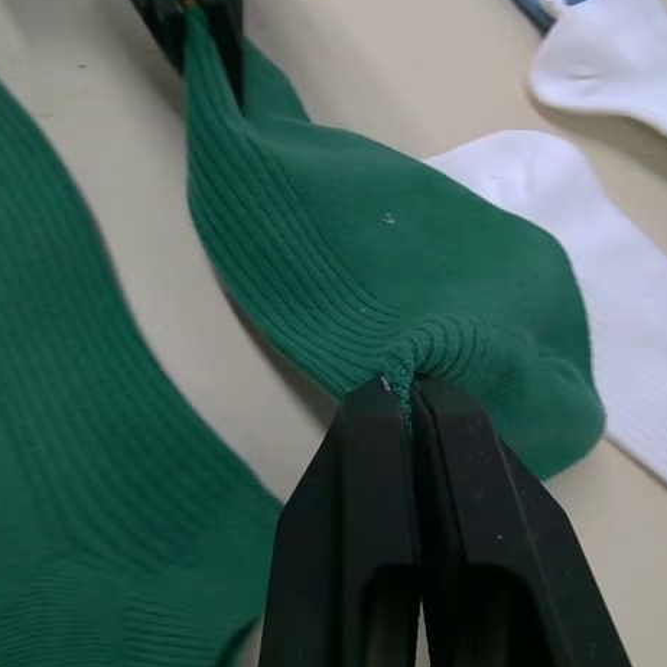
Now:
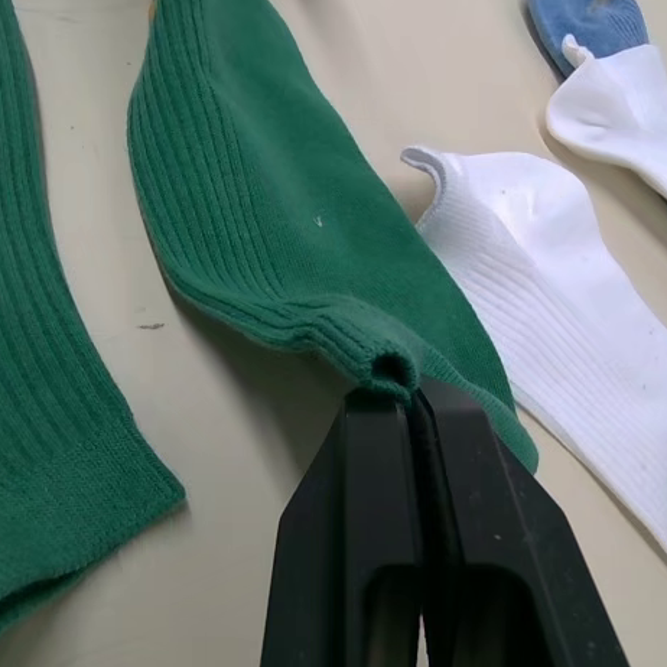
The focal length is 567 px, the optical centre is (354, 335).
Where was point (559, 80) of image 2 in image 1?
[541, 40]
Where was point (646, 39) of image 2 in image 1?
out of view
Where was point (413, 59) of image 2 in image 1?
[382, 58]
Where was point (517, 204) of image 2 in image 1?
[506, 188]
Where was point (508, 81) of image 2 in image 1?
[487, 53]
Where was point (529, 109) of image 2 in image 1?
[512, 77]
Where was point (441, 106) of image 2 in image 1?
[417, 100]
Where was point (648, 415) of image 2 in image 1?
out of view
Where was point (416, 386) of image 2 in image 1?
on the gripper
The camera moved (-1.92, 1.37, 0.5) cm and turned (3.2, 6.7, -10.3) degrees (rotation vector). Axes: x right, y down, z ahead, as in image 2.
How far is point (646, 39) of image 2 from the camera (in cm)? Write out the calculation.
Same point in image 1: out of view, so can't triangulate
Depth ≈ 27.9 cm
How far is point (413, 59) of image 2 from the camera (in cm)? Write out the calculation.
Same point in image 1: (382, 58)
Lens distortion: small
With the camera's turn undone = (382, 58) rotated by (-3.2, -6.7, 10.3) degrees = (361, 100)
Parallax in x = 361 - 413 = -52 px
Pixels from centre = 361 - 354 = 7 px
Depth = (focal length · move right - pixels from centre · move ahead) / parallax = (567 · (-1.92) - 7 · 0.5) / (-52) = (-1088.64 - 3.5) / (-52) = -1092.14 / (-52) = 21.0 cm
